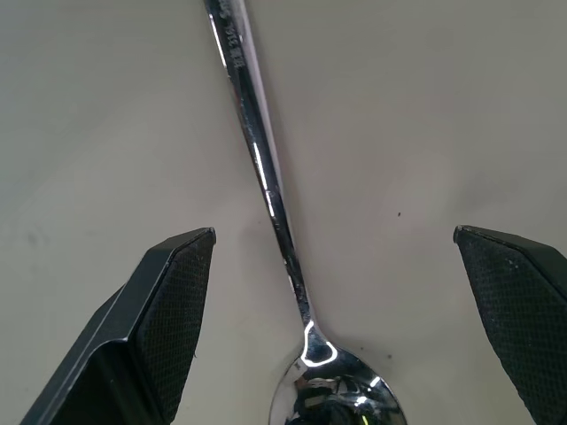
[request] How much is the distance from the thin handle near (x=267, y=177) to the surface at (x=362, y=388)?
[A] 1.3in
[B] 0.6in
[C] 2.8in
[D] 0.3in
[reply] [C] 2.8in
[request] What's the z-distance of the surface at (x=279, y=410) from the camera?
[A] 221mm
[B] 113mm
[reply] [B] 113mm
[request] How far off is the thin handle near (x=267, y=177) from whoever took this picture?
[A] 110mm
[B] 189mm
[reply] [A] 110mm
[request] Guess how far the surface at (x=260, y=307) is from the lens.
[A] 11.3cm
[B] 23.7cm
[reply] [A] 11.3cm
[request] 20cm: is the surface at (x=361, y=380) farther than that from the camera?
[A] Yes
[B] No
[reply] [B] No
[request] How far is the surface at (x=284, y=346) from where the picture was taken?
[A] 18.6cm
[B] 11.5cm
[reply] [B] 11.5cm
